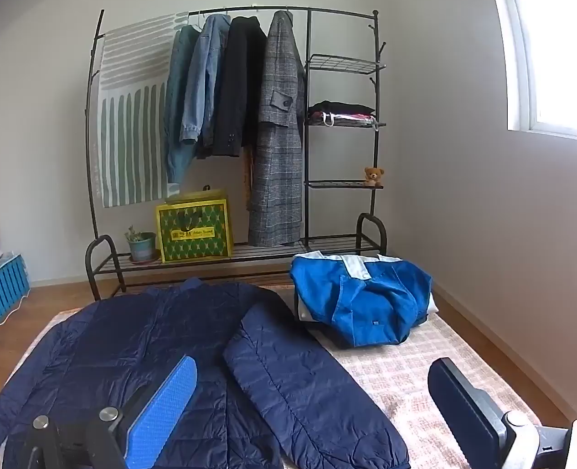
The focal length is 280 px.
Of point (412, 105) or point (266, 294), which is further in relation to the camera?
point (412, 105)

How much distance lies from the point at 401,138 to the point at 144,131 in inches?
57.79

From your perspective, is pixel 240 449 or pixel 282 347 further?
pixel 282 347

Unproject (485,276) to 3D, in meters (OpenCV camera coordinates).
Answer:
(0.867, 0.161, 1.006)

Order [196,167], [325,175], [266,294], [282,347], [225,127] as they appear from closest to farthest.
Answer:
[282,347] < [266,294] < [225,127] < [196,167] < [325,175]

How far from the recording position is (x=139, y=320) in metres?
0.586

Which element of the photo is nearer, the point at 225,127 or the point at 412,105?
the point at 225,127

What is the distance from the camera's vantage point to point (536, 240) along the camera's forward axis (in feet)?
2.380

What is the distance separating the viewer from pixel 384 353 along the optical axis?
0.506 meters

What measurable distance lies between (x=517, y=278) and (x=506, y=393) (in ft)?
2.257

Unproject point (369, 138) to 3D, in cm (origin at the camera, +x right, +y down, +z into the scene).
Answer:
(49.0, -61.1, 161.8)

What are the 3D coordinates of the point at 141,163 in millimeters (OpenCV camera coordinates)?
(-674, -341, 1129)

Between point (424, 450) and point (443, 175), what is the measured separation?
4.338ft

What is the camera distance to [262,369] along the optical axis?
1.431 ft

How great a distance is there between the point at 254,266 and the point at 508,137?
148.0 cm

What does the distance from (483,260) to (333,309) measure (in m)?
0.924

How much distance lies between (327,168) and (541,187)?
46.40 inches

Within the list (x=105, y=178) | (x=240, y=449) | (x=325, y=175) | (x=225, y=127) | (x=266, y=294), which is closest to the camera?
(x=240, y=449)

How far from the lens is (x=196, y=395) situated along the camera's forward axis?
381 millimetres

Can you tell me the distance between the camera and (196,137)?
0.899 meters

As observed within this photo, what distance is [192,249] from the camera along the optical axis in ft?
3.918

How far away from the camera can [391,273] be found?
613 mm

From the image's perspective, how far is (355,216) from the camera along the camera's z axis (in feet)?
5.732
